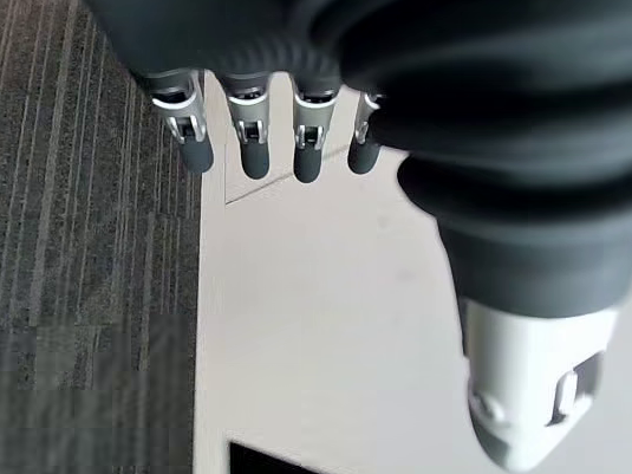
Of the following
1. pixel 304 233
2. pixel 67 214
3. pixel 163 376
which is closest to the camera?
pixel 304 233

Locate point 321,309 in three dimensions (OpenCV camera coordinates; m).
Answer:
(0.007, 0.091, 0.463)

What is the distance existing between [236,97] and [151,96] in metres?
0.034

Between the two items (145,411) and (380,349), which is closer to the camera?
(380,349)

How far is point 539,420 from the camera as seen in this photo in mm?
65

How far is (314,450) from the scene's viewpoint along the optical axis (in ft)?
1.448

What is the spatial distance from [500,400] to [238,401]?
0.566 meters

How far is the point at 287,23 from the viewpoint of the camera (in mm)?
65

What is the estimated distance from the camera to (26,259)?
20.57 inches

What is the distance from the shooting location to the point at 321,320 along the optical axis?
46.1 cm

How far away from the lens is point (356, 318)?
422mm

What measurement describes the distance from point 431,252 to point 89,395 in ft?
1.751

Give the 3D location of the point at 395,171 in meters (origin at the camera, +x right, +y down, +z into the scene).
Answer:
(0.087, -0.071, 0.409)

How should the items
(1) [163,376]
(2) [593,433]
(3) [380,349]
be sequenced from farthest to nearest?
1. (1) [163,376]
2. (3) [380,349]
3. (2) [593,433]

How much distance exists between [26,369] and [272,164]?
17.73 inches

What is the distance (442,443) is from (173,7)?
37.8cm

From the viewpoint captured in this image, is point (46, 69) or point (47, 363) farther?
point (46, 69)

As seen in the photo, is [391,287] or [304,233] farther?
[304,233]

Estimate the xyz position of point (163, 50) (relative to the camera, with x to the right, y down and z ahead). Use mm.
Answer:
(-31, -39, 76)

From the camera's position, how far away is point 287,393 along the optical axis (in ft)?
1.598

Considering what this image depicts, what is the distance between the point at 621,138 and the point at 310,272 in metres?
0.449

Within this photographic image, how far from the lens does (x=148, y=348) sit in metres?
0.613

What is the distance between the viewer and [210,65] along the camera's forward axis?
0.081 m
